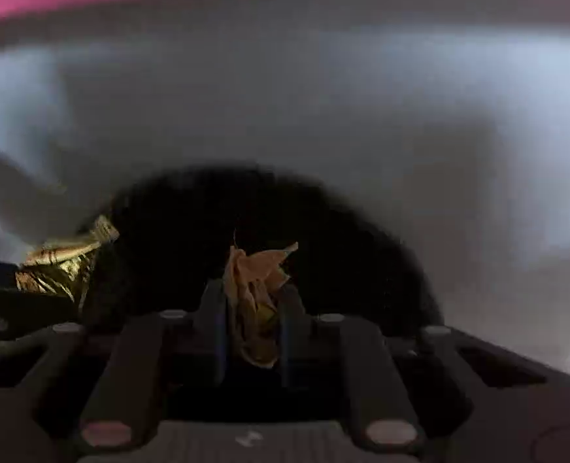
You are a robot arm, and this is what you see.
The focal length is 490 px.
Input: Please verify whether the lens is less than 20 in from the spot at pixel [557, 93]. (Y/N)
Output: Y
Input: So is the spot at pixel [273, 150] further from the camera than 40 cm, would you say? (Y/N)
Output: N
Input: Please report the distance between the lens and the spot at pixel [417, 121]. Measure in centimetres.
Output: Maybe 24.7 cm.
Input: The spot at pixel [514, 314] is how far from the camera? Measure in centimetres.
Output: 42.1 cm.
